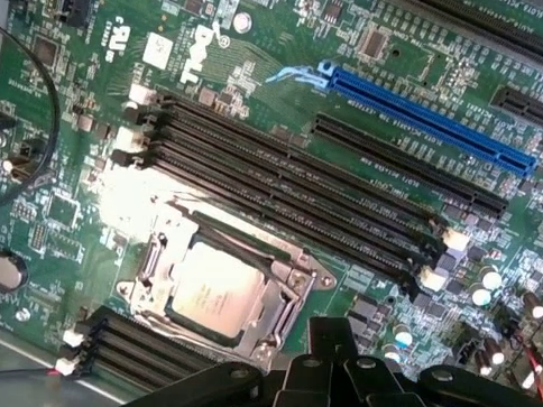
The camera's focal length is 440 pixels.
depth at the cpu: 0.220 m.
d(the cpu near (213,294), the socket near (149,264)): 0.037 m.
